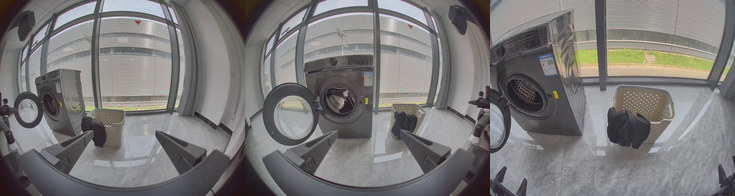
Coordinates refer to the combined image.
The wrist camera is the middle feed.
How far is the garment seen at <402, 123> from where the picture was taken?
Approximately 52.3 cm
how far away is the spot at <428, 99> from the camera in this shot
Approximately 136.1 cm
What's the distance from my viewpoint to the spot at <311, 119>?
Approximately 38.0 cm
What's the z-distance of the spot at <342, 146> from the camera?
Approximately 58.3 cm
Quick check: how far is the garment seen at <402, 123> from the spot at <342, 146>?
Approximately 64.9 cm
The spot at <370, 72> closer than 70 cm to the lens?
Yes
